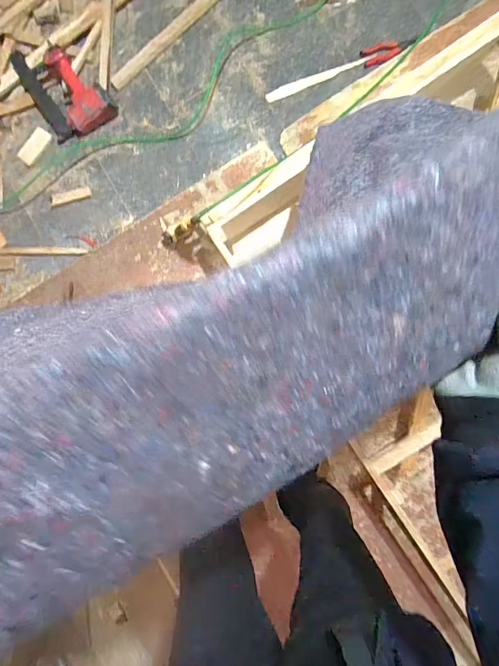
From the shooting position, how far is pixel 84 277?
4.304 feet

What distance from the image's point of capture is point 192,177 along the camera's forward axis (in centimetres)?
133.9

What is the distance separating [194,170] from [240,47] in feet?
1.642

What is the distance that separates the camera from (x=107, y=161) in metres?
1.369

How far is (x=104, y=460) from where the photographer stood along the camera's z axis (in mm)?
246

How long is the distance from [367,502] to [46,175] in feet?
5.200

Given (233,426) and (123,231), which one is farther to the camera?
(123,231)

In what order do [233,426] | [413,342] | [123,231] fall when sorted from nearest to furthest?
[233,426]
[413,342]
[123,231]

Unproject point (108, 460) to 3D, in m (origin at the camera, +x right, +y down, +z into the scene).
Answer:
(-0.092, 0.083, 0.247)

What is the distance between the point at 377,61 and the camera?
1.372 m

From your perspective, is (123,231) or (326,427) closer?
(326,427)

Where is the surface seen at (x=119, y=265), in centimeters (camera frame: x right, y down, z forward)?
(-44.7, -23.1, 129.9)

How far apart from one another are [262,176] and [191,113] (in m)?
0.485

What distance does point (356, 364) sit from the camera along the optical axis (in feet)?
0.914

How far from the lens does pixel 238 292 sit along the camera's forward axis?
24.9 cm

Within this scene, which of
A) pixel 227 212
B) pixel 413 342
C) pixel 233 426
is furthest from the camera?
pixel 227 212

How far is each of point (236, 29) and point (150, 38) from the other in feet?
1.061

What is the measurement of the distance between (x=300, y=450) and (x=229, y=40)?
1613 mm

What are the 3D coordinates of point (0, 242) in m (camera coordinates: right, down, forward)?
(-0.897, -0.325, 1.366)

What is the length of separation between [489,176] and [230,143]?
121.4 cm

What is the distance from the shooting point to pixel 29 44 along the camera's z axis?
4.638 feet

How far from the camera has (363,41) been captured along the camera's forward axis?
139.4 cm
